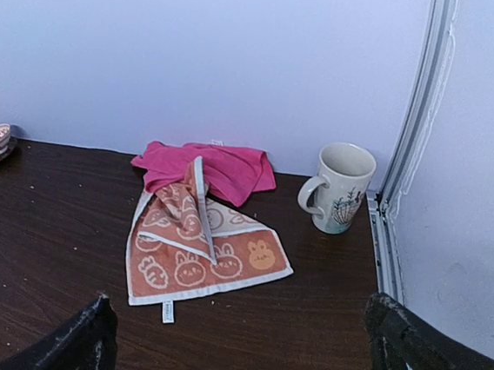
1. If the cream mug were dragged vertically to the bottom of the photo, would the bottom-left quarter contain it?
no
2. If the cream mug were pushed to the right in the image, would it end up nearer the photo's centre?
no
